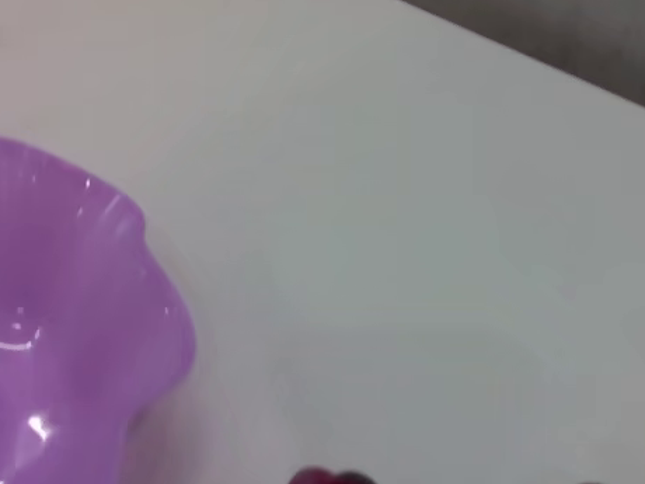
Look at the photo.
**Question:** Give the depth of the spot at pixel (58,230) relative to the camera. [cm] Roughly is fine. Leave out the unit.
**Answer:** 31

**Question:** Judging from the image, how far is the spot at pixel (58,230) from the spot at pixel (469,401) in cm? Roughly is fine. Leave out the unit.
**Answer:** 16

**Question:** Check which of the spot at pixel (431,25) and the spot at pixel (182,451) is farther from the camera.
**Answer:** spot at pixel (431,25)

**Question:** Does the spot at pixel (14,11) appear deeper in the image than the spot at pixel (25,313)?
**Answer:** Yes

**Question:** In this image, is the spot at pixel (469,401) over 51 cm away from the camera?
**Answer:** No

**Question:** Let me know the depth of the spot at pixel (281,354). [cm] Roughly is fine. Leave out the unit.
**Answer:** 33

